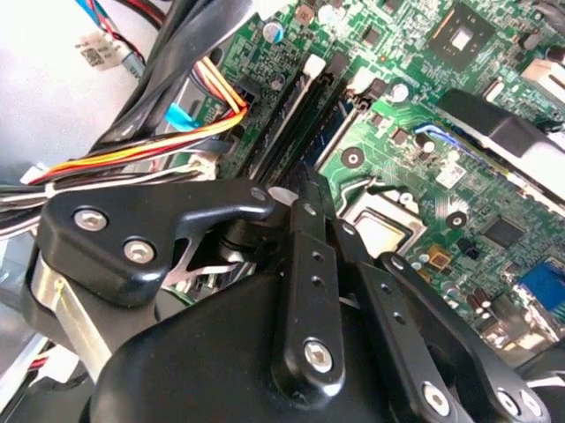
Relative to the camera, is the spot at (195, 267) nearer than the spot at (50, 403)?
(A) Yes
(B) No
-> (A)
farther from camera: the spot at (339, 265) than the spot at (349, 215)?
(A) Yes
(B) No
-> (B)
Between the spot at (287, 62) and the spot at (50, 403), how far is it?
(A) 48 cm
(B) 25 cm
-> (B)
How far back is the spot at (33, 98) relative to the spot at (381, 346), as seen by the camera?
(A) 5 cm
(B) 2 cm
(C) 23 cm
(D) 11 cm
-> (D)
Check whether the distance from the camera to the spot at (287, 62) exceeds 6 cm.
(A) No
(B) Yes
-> (B)
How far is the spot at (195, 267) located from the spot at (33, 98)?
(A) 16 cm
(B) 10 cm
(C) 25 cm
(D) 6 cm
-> (A)
